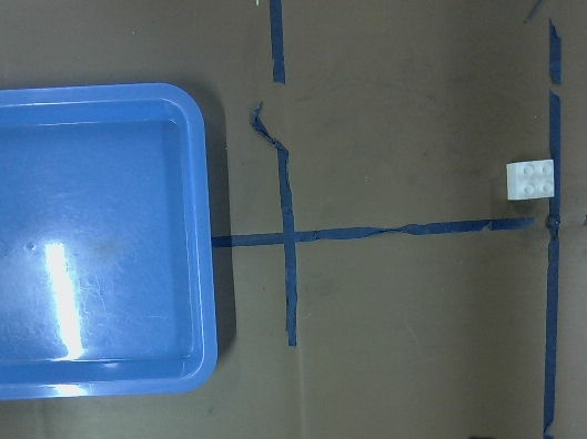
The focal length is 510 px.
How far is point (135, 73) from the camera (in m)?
0.443
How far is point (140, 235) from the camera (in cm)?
46.4
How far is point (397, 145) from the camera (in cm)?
45.1
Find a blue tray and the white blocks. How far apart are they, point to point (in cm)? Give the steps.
Blue tray: pixel (133, 166), depth ≈ 45.5 cm
White blocks: pixel (529, 180), depth ≈ 43.5 cm
Difference across the image ≈ 34.2 cm
Depth difference = 45.5 - 43.5 = 2.0 cm
Total distance = √(difference across the image² + depth difference²) = √(34.2² + 2.0²) = 34.3 cm
